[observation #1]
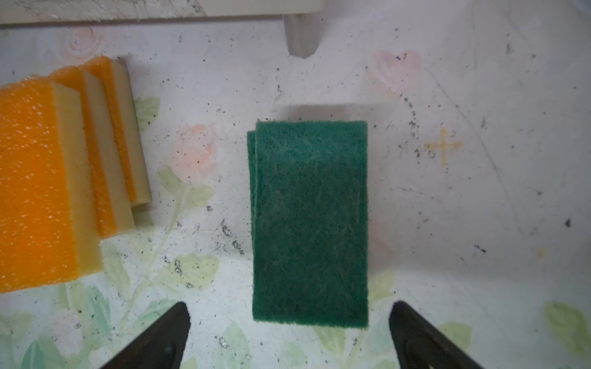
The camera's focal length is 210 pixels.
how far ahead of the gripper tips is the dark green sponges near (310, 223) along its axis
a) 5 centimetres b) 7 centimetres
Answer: a
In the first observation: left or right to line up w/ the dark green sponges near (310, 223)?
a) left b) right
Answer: b
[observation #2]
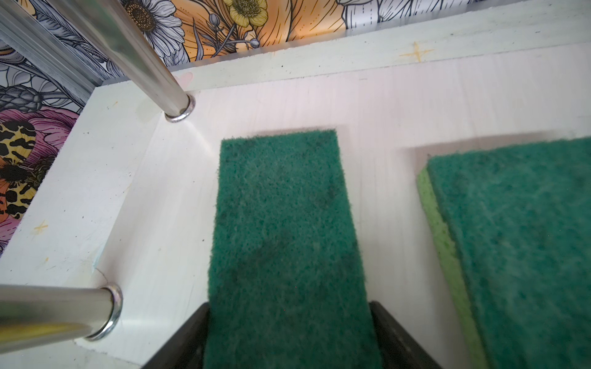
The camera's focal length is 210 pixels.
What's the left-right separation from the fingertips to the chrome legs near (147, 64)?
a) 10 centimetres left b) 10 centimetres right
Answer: a
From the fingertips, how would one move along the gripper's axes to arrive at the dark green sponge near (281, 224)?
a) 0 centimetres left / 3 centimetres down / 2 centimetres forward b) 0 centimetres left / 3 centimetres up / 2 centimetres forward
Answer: b
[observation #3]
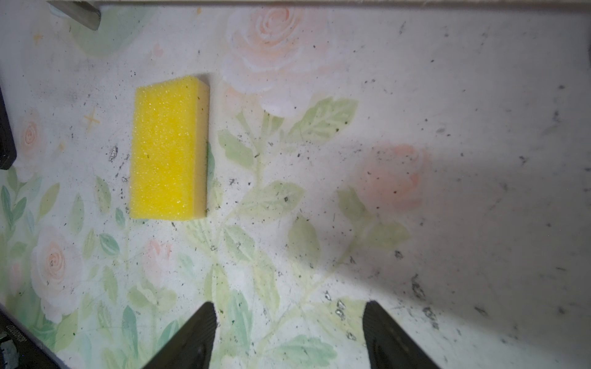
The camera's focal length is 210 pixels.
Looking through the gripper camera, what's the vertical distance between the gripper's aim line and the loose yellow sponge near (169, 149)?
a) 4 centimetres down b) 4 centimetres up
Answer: b
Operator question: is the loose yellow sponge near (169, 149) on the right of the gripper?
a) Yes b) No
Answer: b
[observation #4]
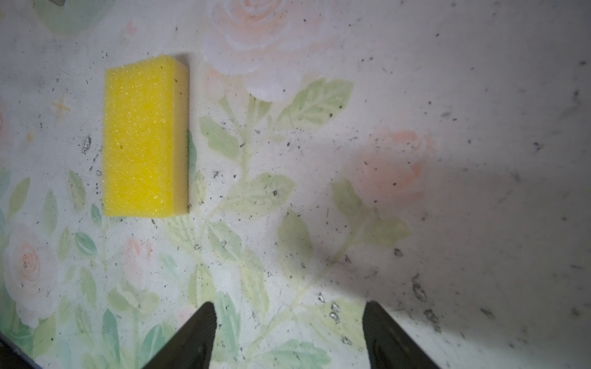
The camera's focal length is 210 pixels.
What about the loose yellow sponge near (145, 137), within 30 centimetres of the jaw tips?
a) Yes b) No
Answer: a
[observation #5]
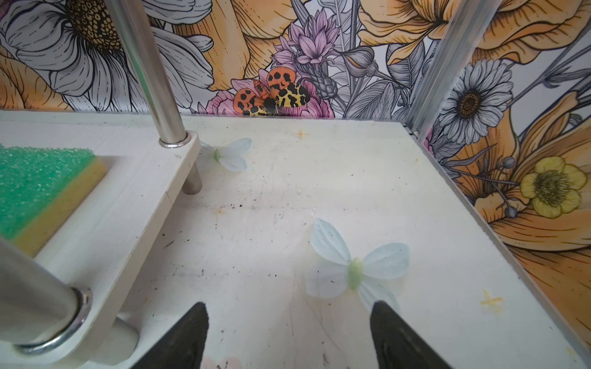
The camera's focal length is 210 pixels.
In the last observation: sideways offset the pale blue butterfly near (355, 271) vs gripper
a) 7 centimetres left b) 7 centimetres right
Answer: b
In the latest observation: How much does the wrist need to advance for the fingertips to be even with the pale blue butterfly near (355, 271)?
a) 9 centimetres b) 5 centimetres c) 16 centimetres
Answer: a
